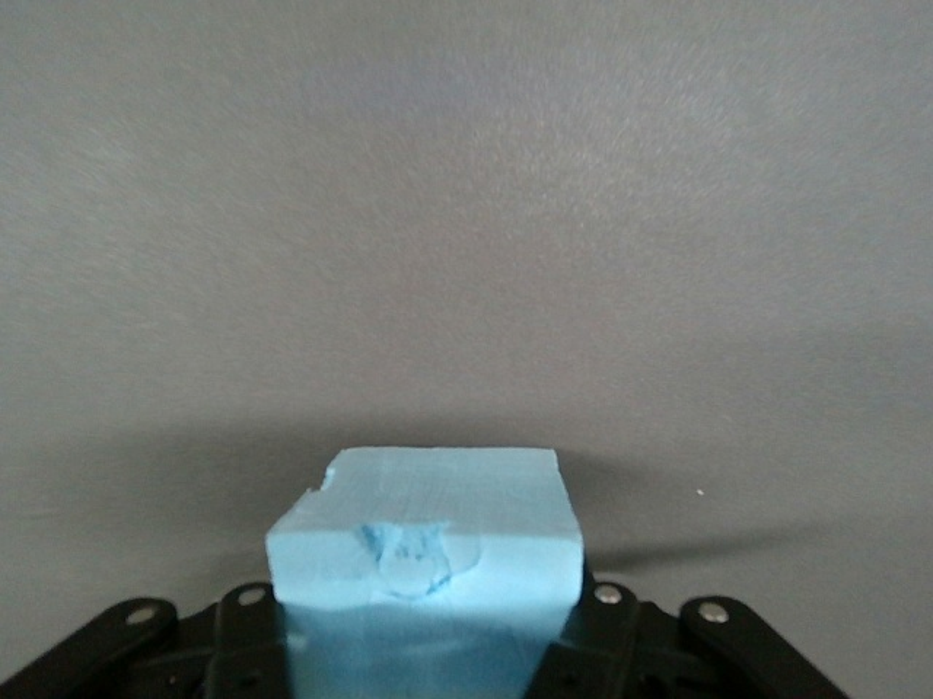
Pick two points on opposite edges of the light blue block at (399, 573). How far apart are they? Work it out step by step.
True span ≈ 6.2 cm
Opposite edges: (271, 573), (580, 573)
Span in pixels = 580 - 271 = 309 px
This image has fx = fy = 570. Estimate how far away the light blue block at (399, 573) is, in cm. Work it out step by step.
Depth = focal length * true span / span in pixels = 570 * 6.2 / 309 = 11.4 cm
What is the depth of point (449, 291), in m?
0.155
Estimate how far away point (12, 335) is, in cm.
16.1
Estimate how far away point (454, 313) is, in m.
0.156
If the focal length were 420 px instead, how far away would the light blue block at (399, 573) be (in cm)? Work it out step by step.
Depth = focal length * true span / span in pixels = 420 * 6.2 / 309 = 8.4 cm
